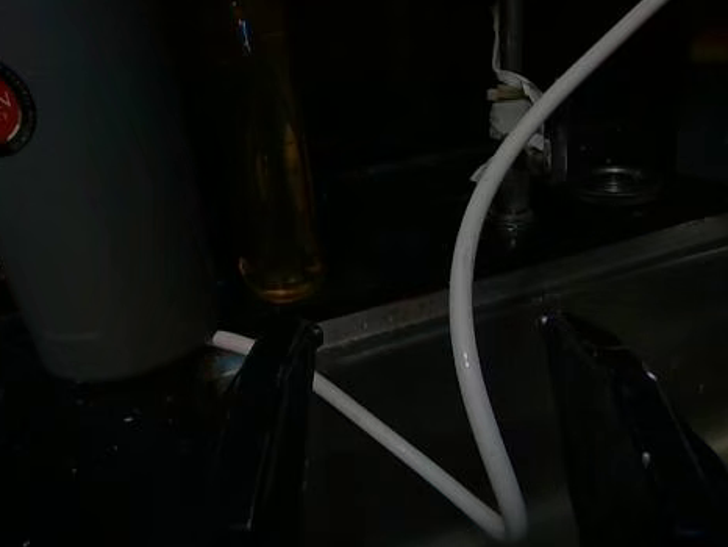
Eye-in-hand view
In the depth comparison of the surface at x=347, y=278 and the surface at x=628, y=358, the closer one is the surface at x=628, y=358.
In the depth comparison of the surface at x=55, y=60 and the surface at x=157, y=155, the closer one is the surface at x=55, y=60.
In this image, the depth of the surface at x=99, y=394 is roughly 37.2 cm.
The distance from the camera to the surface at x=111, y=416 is 35.4 cm.
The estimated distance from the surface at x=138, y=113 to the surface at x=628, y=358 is 29.6 cm.
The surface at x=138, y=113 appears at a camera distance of 32.5 cm.
